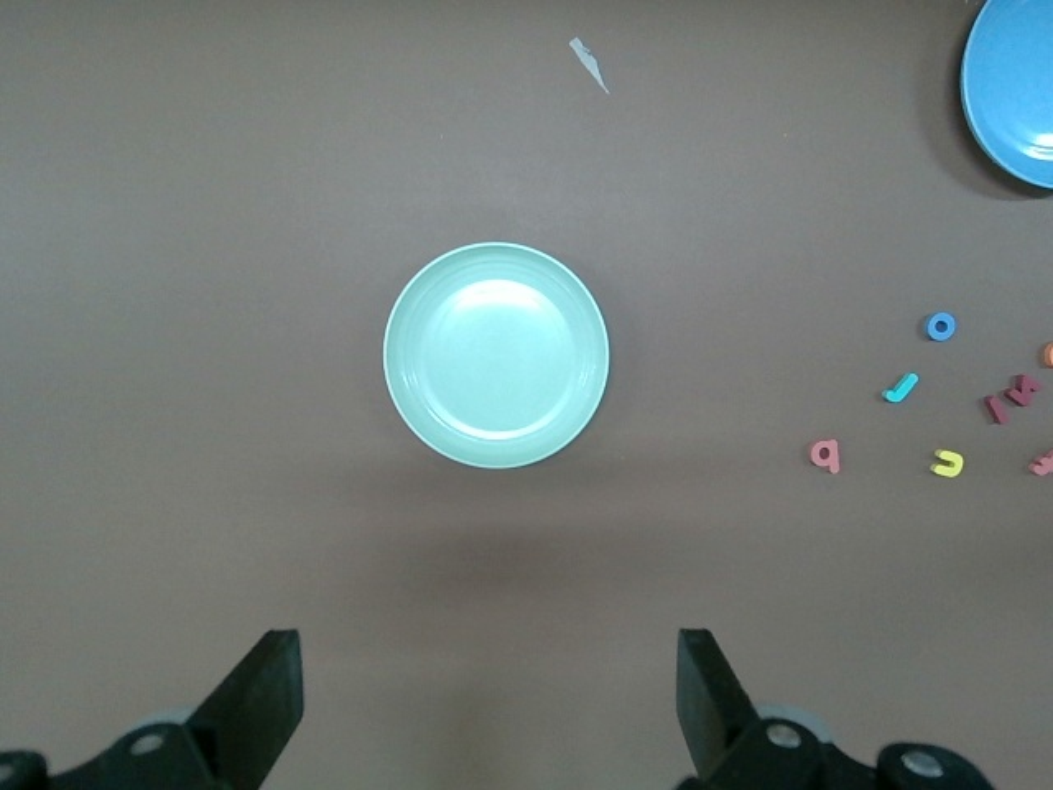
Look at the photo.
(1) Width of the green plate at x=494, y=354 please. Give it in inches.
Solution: 7.8 inches
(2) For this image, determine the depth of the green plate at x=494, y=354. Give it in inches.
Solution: 22.8 inches
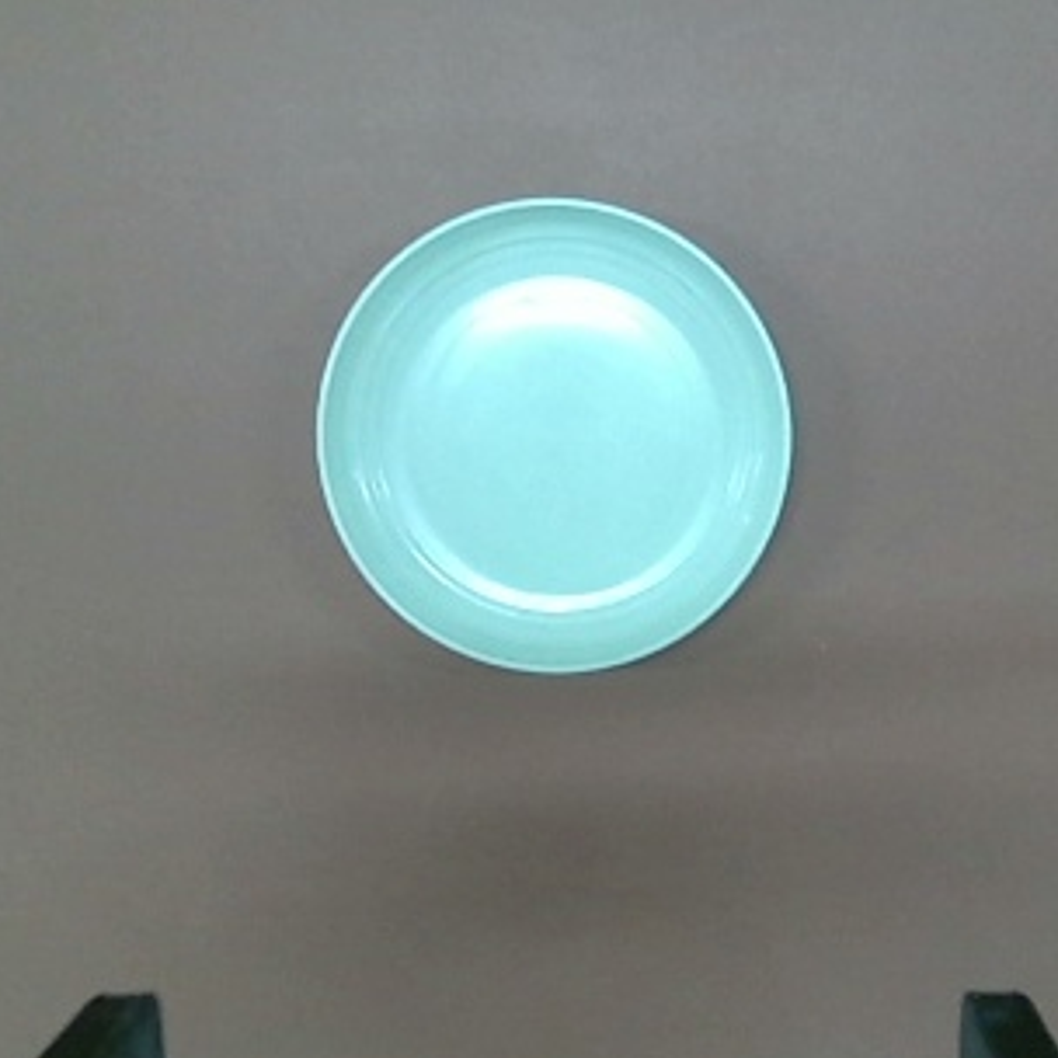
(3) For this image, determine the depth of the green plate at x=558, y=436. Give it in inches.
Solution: 23.0 inches
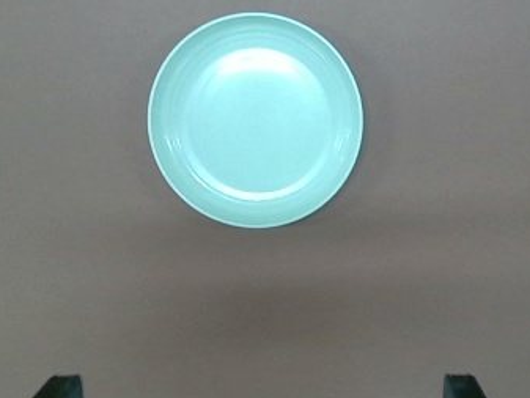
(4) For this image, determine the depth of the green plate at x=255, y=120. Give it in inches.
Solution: 22.9 inches
